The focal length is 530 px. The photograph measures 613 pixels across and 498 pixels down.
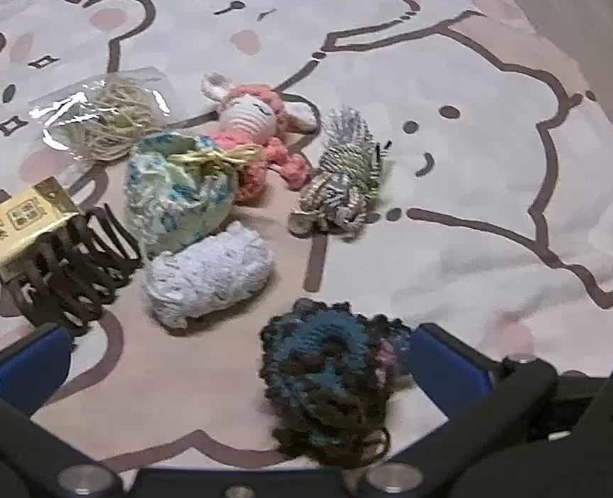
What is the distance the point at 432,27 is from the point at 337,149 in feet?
0.793

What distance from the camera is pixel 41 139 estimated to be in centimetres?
41.5

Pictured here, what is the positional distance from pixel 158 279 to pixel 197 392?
7.3 centimetres

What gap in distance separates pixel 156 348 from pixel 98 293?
5.7cm

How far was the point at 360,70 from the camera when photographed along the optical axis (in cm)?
48.3

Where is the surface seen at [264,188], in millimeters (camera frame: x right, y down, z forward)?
(-32, -46, 399)

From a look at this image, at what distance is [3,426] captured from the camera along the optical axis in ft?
0.208

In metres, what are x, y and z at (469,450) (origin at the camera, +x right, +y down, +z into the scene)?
(0.023, 0.028, 0.067)

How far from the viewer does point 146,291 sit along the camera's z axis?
12.53 inches

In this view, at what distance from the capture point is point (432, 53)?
0.498 metres

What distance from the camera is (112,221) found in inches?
12.83

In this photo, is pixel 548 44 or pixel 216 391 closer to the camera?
pixel 216 391

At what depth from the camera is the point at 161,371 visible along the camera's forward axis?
0.310m

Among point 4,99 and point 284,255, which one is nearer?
point 284,255

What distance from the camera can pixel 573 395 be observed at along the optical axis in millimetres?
86

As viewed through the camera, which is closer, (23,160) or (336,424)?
(336,424)

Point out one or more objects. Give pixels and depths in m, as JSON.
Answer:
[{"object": "blanket", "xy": [552, 202], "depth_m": 0.394}]

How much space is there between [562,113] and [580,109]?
0.74 inches
